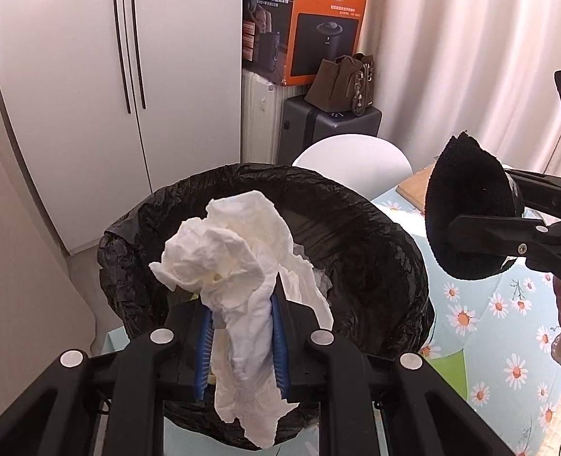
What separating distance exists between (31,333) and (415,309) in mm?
665

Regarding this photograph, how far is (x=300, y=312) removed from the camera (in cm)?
9.6

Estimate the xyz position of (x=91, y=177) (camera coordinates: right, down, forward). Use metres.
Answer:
(-0.781, -0.204, 1.040)

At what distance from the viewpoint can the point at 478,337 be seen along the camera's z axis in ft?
1.242

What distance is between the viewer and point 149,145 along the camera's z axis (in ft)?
3.739

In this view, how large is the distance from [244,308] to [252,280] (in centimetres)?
1.0

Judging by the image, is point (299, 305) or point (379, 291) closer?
point (299, 305)

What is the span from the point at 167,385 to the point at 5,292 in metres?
0.589

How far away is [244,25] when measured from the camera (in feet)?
3.537

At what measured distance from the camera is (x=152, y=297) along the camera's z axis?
0.226m

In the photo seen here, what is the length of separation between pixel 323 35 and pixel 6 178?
1213 millimetres

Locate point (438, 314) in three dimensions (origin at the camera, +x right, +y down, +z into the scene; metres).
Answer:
(0.252, 0.137, 0.408)

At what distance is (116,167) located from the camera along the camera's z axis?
1093 mm

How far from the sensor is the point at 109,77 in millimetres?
838

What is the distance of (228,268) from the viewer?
0.104 m

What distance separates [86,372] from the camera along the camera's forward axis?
0.193ft

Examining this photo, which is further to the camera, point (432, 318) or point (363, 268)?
point (363, 268)

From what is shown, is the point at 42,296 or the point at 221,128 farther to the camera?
the point at 221,128

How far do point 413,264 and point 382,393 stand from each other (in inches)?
6.86

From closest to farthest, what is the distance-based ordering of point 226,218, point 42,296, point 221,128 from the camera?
point 226,218
point 42,296
point 221,128

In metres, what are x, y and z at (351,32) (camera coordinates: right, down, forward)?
(0.343, -0.841, 1.071)

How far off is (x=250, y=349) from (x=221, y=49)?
4.130 feet

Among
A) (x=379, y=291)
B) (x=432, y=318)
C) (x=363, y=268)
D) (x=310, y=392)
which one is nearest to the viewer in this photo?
(x=310, y=392)
